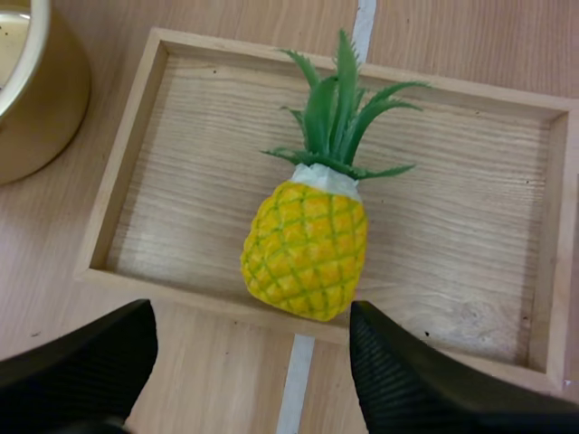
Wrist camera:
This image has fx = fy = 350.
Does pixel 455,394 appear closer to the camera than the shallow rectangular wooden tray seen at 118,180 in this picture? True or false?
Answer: True
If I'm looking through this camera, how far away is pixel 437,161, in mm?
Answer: Roughly 210 millimeters
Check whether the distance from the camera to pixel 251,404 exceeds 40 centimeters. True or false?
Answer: False
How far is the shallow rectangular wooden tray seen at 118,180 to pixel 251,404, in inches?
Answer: Roughly 5.9 inches
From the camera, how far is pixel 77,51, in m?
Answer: Roughly 0.217 meters
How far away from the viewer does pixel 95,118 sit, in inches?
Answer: Roughly 9.2 inches
